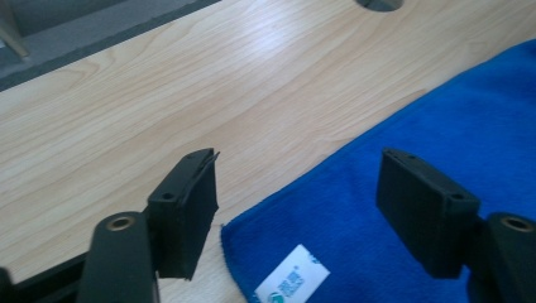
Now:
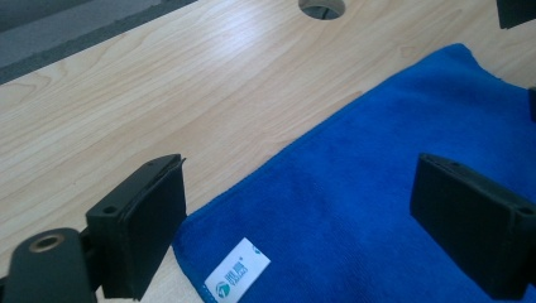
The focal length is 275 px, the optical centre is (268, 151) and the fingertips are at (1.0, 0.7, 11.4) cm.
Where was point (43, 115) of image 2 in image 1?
[91, 102]
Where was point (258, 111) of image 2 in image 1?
[311, 107]
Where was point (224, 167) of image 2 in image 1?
[275, 165]
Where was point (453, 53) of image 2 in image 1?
[532, 49]
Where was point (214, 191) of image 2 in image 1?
[264, 190]
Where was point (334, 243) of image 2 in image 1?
[401, 257]
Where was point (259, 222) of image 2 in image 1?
[316, 228]
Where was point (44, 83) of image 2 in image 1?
[93, 70]
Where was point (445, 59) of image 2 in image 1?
[523, 56]
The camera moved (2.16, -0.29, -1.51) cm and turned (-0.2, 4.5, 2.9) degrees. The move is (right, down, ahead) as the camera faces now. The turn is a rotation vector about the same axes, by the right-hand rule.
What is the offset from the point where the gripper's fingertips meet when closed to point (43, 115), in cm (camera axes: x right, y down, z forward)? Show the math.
In image 1: (91, 102)
Lens distortion: small
With the camera's turn undone = (91, 102) rotated by (0.2, -4.5, -2.9) degrees = (56, 108)
Parallax in x = 56 - 43 = 13 px
Pixels from centre = 56 - 268 = -212 px
Depth = (focal length × move right - pixels from centre × move ahead) / parallax = (275 × 2.16 - (-212) × (-1.51)) / 13 = (594 - 320.12) / 13 = 273.88 / 13 = 21.1 cm
Right of the camera ≈ -17.5 cm
Down from the camera ≈ -2.8 cm
Offset = (right, down, depth) - fingertips = (-17.5, -2.8, 21.1) - (1.0, 0.7, 11.4) = (-18.5, -3.5, 9.7) cm
Between the fingers? no
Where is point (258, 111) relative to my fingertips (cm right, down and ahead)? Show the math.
In image 1: (311, 107)
Lens distortion: small
With the camera's turn undone = (311, 107) rotated by (0.2, -4.5, -2.9) degrees = (287, 105)
Parallax in x = 287 - 258 = 29 px
Pixels from centre = 287 - 268 = 19 px
Depth = (focal length × move right - pixels from centre × move ahead) / parallax = (275 × 2.16 - 19 × (-1.51)) / 29 = (594 - (-28.69)) / 29 = 622.69 / 29 = 21.5 cm
Right of the camera = (x - centre x) × depth / focal length = (258 - 268) × 21.5 / 275 = -0.8 cm
Down from the camera = (y - centre y) × depth / focal length = (111 - 151) × 21.5 / 275 = -3.1 cm
Offset = (right, down, depth) - fingertips = (-0.8, -3.1, 21.5) - (1.0, 0.7, 11.4) = (-1.8, -3.8, 10.1) cm
Between the fingers? no
